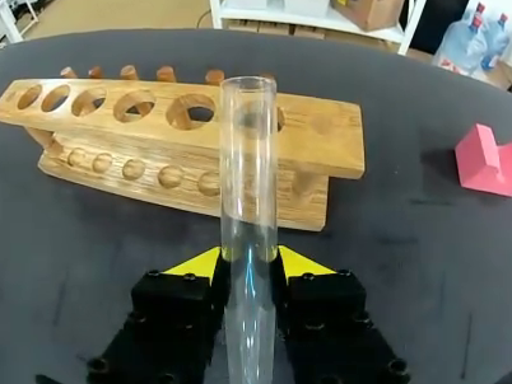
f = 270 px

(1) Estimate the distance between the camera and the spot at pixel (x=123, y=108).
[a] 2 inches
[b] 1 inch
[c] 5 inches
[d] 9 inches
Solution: [c]
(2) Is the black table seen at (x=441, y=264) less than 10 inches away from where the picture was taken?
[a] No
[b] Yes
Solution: [b]
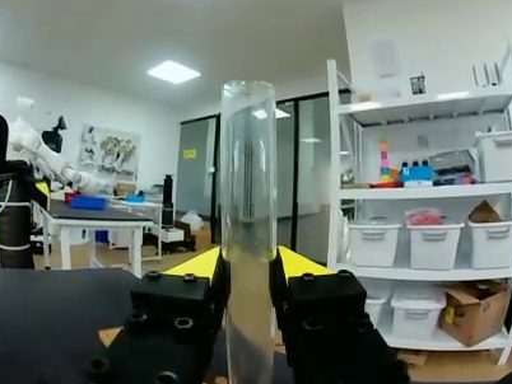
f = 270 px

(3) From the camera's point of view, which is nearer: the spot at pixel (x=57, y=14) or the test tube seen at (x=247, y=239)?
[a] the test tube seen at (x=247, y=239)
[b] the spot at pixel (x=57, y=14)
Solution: [a]
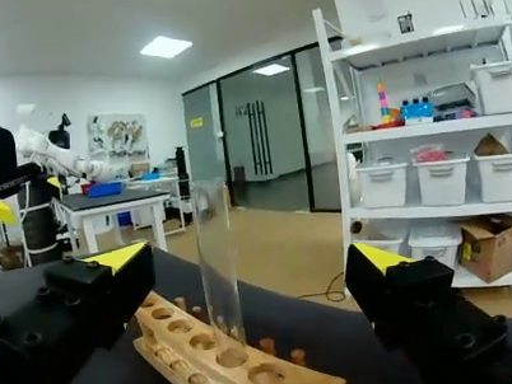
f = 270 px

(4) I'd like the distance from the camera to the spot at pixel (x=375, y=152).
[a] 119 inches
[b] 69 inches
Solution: [b]
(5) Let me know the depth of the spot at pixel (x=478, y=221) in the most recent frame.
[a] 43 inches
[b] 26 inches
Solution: [a]
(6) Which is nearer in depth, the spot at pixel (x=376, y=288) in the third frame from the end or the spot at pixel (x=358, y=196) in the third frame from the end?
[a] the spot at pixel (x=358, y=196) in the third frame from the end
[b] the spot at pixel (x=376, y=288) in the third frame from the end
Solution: [b]
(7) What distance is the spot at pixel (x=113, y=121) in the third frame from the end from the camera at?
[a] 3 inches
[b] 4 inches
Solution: [b]
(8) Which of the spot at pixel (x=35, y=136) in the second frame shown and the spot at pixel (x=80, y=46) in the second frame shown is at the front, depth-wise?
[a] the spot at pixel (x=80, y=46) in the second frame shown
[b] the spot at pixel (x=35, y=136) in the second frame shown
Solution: [b]
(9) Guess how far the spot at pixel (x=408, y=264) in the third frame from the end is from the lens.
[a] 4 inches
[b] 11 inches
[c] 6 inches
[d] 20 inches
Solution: [c]
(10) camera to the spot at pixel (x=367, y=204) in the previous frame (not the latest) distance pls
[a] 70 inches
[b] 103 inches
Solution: [a]
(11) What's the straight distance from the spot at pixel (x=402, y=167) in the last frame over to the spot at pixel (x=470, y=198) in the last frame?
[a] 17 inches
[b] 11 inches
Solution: [a]
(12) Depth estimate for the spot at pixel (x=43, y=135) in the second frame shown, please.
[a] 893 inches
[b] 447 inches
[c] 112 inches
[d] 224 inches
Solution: [c]
